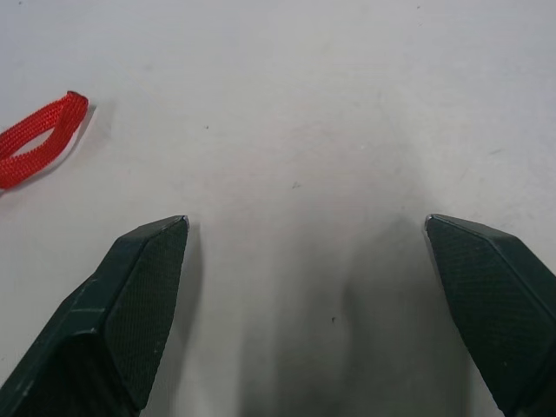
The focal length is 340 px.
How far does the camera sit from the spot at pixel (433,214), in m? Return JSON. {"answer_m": 0.101}
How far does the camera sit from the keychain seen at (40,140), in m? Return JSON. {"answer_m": 0.139}
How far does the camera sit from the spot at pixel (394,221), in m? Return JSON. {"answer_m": 0.106}
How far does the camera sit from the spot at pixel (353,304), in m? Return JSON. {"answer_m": 0.094}
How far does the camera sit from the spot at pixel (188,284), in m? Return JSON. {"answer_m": 0.101}
